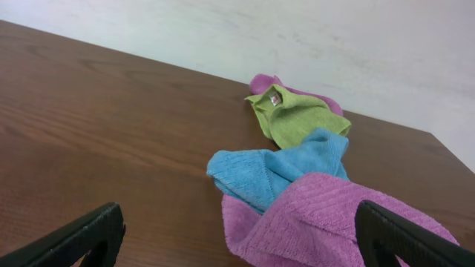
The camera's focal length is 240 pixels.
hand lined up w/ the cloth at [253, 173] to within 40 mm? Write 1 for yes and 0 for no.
0
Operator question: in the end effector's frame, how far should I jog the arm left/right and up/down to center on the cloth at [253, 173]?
Right 2.0 cm, down 9.2 cm.
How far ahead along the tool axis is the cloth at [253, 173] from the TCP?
16.7 cm.
